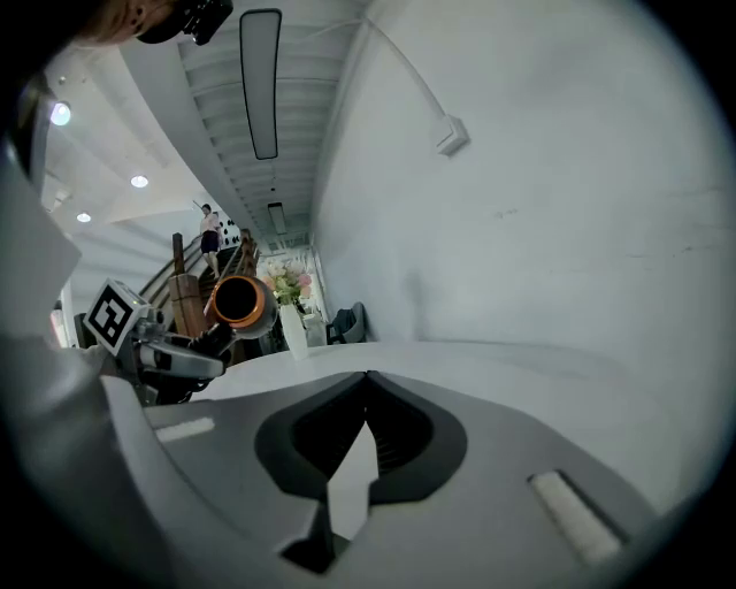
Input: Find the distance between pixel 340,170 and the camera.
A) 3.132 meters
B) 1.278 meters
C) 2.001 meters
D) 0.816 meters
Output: B
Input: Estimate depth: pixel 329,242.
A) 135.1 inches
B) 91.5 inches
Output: B
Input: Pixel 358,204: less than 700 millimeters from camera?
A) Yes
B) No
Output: B
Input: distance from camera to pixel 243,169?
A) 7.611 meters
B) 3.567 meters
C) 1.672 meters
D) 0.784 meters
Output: C
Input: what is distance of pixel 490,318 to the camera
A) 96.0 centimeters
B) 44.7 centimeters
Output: B
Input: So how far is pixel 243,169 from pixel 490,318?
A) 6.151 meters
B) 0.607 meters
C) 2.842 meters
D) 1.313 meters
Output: C
